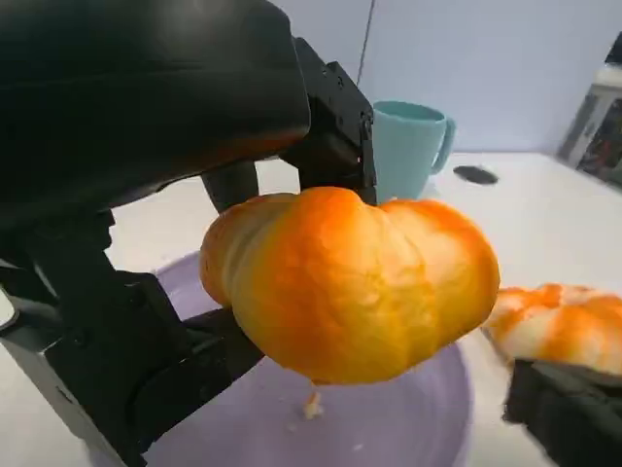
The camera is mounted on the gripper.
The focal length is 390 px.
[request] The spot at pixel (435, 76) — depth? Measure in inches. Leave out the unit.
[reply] 20.6
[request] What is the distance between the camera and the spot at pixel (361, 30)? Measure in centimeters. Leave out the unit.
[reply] 46.4
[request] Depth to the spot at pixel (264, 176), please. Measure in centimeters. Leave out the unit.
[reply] 46.0
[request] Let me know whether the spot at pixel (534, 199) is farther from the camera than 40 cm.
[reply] yes
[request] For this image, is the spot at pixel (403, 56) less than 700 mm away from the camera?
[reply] yes
